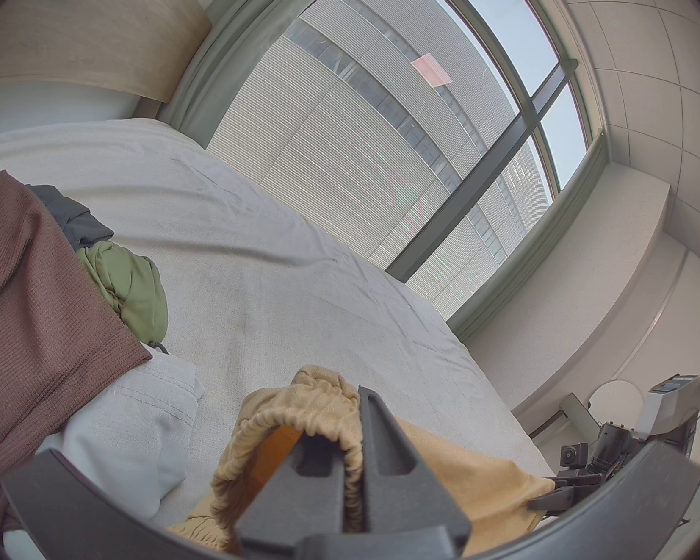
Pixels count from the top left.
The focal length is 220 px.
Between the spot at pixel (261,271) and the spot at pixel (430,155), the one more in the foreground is the spot at pixel (261,271).
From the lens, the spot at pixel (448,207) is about 1356 mm away.
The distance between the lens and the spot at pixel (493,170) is 1186 mm.
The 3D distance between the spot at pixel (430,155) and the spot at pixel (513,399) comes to 1977 mm.
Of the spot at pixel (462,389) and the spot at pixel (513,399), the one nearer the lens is the spot at pixel (462,389).
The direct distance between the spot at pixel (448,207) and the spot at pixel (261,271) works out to 1346 mm.
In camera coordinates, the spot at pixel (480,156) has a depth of 1264 mm.
